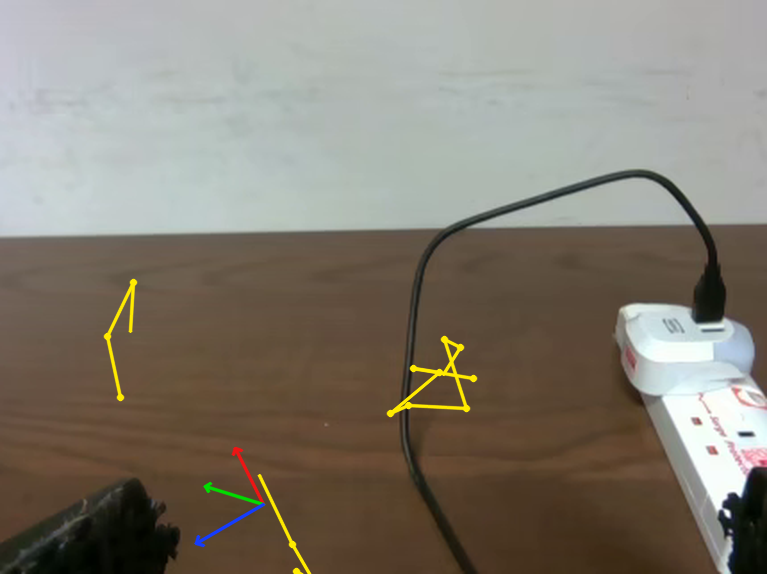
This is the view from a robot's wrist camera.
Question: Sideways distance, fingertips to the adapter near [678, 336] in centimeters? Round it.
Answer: 14 to the right

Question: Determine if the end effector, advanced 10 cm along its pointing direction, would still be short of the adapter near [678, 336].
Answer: yes

